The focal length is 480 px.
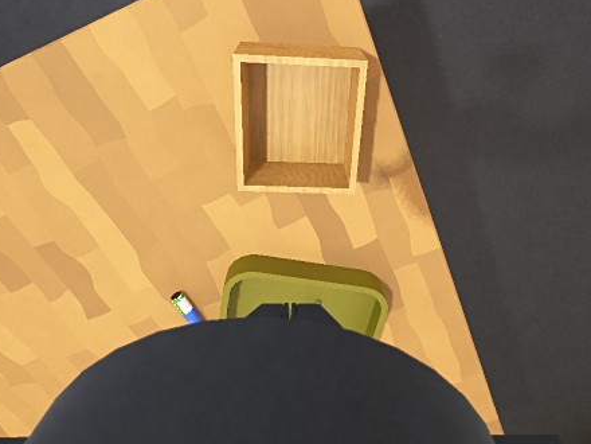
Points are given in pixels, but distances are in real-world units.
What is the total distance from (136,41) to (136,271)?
9.18 inches

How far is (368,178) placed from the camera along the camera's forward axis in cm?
46.6

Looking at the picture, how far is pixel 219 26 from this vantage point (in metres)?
0.402

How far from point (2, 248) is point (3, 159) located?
10.0 centimetres

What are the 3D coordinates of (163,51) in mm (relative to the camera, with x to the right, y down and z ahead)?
(-110, -142, 412)

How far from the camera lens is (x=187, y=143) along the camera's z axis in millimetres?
451

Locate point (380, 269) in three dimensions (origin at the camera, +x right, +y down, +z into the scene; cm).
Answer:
(9.4, 5.2, 51.8)

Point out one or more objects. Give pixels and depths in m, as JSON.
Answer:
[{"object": "battery", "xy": [186, 307], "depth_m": 0.527}, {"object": "bin", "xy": [298, 116], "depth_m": 0.434}]

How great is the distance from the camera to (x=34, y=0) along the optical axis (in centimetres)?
113.8

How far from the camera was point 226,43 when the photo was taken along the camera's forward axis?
40.9 centimetres

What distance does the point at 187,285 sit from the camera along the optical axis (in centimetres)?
52.9

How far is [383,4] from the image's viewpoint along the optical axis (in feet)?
3.703

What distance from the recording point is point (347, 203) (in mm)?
480
